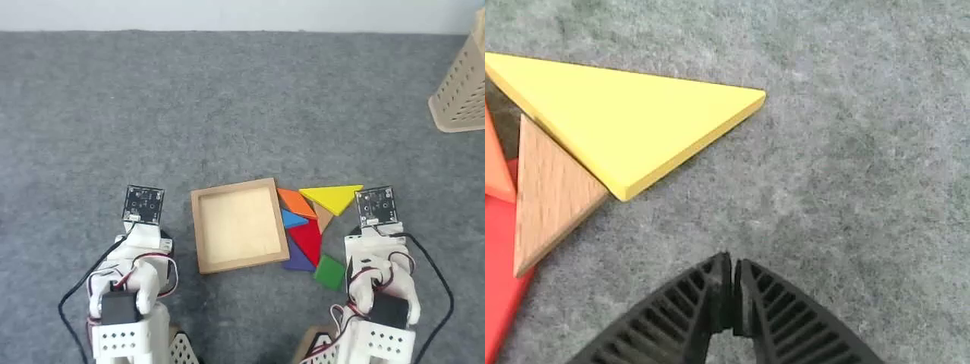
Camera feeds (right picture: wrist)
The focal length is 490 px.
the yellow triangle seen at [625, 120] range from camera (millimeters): 163
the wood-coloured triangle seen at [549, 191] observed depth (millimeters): 152
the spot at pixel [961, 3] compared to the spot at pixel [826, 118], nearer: spot at pixel [826, 118]
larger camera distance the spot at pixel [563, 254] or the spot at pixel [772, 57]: spot at pixel [772, 57]
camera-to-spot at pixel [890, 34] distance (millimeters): 204
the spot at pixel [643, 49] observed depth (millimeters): 182
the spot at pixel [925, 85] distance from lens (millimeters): 200
